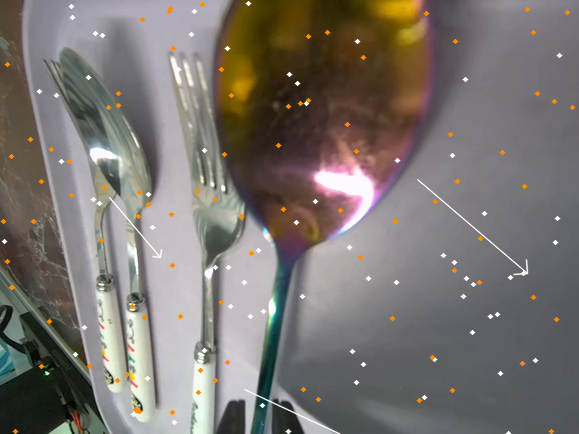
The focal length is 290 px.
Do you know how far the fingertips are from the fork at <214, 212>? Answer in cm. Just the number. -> 6.4
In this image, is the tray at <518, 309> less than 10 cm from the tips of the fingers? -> Yes
